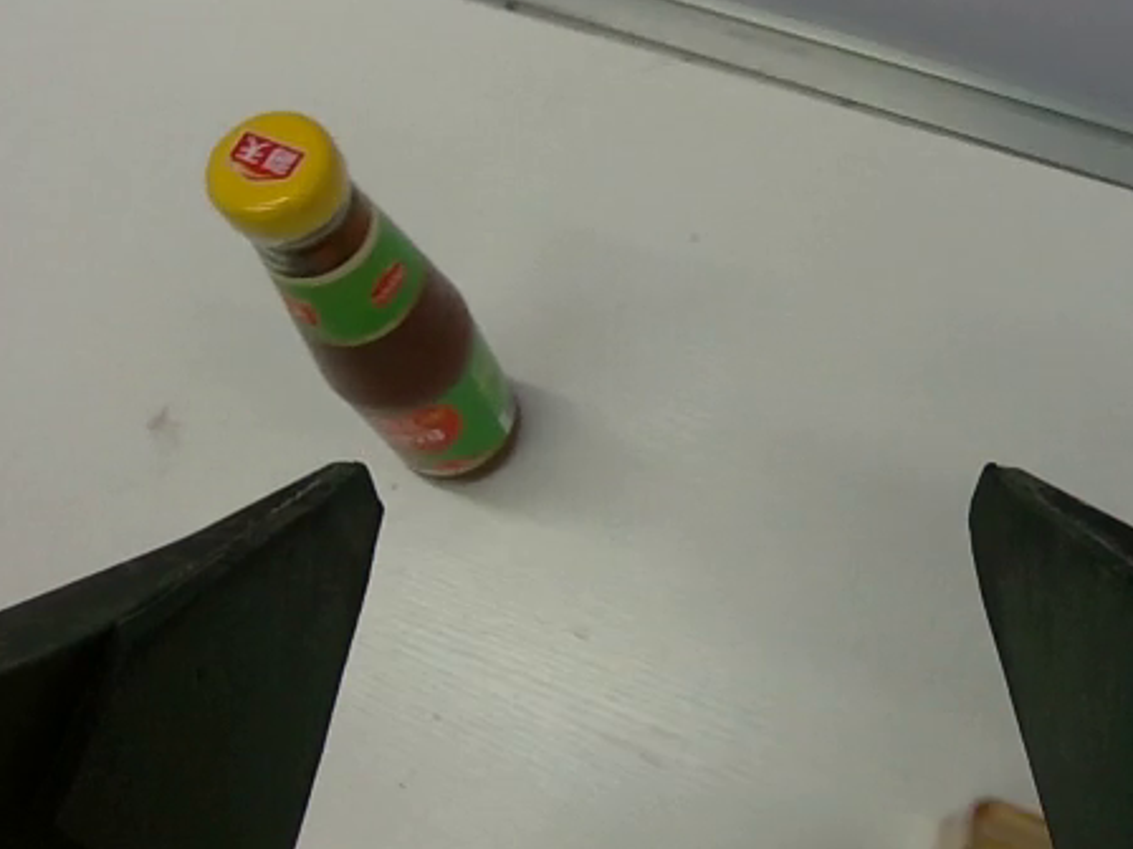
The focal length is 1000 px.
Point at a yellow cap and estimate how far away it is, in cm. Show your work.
Position in the image: (279, 178)
Edge pixels: (218, 207), (336, 148)
Size in the image = √((336 − 218)² + (207 − 148)²) = 132 px
True size ≈ 3.2 cm
Distance = focal length × true size ÷ size in the image = 1000 × 3.2 ÷ 132 = 24.2 cm
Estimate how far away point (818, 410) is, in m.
0.41
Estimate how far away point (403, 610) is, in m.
0.38
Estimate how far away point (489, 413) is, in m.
0.37
